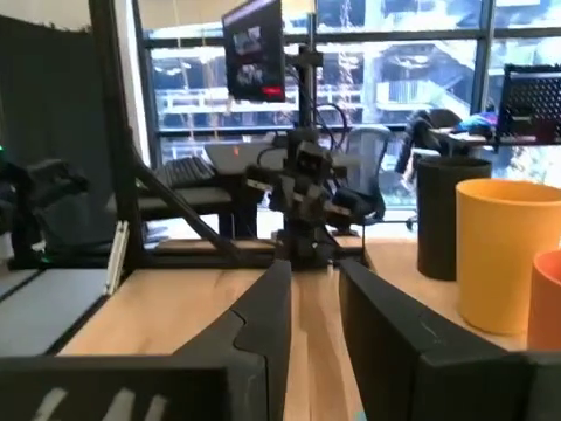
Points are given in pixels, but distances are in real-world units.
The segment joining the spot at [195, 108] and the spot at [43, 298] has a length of 2.3 m.
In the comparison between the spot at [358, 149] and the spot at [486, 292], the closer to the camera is the spot at [486, 292].
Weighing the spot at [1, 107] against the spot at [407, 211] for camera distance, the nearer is the spot at [1, 107].
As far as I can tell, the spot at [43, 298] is 2.8 m from the camera.
